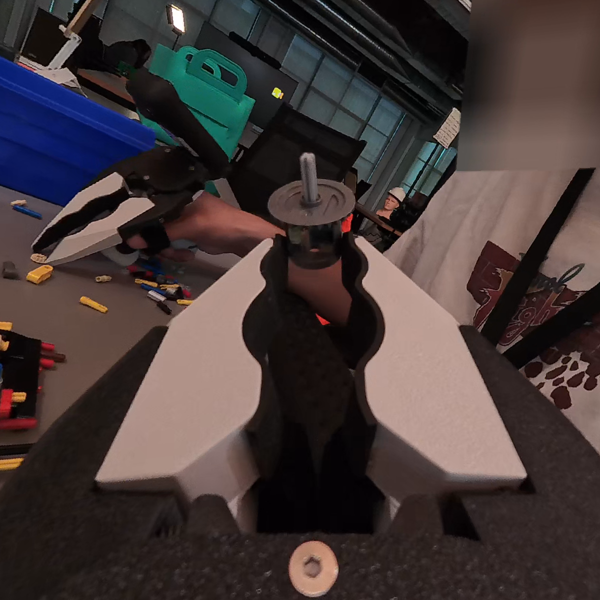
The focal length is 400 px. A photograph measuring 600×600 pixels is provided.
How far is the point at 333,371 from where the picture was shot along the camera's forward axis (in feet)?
1.286

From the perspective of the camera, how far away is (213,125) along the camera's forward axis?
132.7 centimetres

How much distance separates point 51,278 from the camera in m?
0.341

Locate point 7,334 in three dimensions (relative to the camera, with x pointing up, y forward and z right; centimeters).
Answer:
(-2.0, 25.3, -17.4)

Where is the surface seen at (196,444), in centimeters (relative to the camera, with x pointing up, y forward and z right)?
(-2.4, 7.0, -1.7)

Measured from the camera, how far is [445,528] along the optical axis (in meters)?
0.064

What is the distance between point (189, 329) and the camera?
0.314 feet

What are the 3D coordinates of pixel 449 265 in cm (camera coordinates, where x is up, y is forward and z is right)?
(3.2, 35.6, 13.7)

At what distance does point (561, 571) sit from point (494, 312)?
265 mm

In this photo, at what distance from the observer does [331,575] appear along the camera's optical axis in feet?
0.169

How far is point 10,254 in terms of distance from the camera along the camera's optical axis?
1.124 feet

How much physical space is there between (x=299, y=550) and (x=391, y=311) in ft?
0.196

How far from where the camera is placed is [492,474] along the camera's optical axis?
6.4cm

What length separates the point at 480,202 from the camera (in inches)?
13.55
